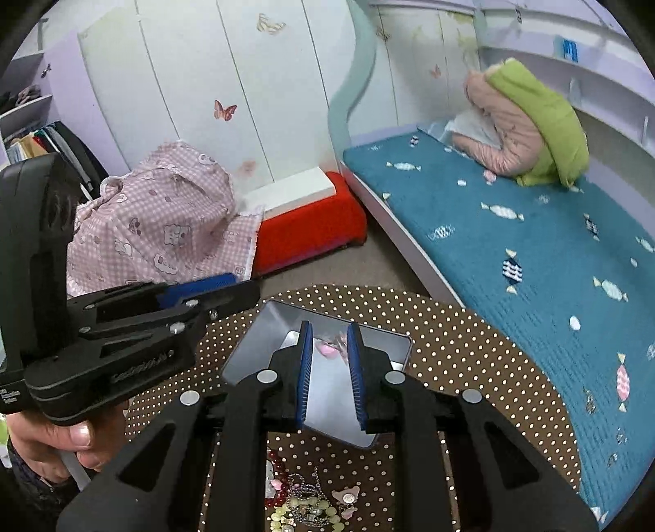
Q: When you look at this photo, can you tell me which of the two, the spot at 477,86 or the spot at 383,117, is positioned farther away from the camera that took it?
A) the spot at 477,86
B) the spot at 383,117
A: B
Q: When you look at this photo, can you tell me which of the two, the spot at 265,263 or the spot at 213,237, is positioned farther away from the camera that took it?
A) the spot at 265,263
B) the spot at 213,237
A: A
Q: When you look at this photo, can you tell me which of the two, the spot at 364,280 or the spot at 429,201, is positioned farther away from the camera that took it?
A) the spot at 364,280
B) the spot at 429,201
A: A
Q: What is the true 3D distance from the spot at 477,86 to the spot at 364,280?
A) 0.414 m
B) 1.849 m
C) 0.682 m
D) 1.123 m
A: D
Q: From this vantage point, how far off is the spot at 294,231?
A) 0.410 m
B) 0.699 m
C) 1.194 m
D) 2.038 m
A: C
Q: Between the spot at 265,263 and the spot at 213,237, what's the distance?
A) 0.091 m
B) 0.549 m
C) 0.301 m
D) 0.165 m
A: C
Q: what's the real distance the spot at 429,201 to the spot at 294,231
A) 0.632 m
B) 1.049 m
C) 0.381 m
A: A
